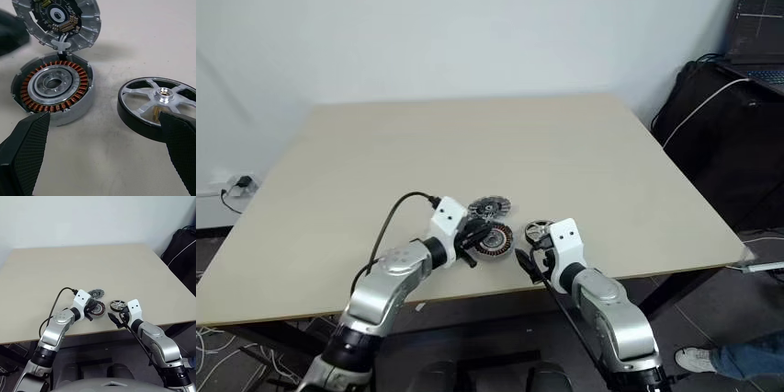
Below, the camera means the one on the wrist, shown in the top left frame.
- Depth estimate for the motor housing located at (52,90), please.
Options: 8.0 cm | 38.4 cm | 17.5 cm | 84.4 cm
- 17.5 cm
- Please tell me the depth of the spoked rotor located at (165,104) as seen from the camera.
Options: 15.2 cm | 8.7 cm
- 15.2 cm
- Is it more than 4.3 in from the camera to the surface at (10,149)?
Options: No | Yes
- No
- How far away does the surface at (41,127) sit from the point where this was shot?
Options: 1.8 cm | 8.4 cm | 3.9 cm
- 8.4 cm
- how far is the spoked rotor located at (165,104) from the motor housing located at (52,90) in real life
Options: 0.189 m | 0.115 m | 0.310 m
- 0.115 m
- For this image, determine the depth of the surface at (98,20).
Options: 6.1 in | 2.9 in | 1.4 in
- 6.1 in
